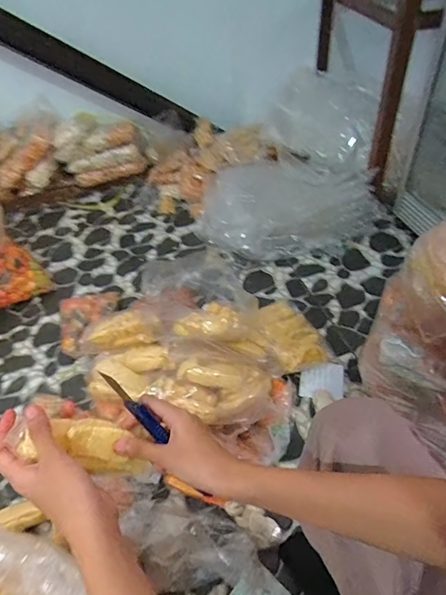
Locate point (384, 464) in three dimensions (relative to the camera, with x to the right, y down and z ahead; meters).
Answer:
(0.169, 0.174, 0.423)

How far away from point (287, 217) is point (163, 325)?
473 mm

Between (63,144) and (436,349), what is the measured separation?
1.18m

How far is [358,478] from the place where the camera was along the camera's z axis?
34.8 centimetres

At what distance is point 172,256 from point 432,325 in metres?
0.76

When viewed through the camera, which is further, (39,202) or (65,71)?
(39,202)

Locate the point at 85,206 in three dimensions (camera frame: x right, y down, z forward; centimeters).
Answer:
(-45.4, -30.2, 134.1)

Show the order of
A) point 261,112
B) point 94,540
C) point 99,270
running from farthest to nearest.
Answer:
point 261,112, point 99,270, point 94,540

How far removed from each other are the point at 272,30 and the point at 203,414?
3.418ft

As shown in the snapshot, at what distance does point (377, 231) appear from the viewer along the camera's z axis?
1.14 meters

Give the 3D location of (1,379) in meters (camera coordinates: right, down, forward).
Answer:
(-0.522, 0.192, 0.953)

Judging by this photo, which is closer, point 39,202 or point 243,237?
point 243,237

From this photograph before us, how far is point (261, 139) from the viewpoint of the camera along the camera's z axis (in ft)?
4.04

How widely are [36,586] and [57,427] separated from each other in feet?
0.46

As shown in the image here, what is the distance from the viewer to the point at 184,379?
2.535 ft

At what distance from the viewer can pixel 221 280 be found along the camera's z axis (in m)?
1.10

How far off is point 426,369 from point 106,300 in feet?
2.42

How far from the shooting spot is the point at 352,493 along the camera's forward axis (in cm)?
33.8

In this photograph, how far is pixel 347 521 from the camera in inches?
13.24

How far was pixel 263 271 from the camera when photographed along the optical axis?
1.10 meters

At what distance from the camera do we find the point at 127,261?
1174 mm

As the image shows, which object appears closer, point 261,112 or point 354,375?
point 354,375

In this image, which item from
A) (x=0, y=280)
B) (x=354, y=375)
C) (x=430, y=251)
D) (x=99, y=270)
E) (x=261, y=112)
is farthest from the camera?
(x=261, y=112)
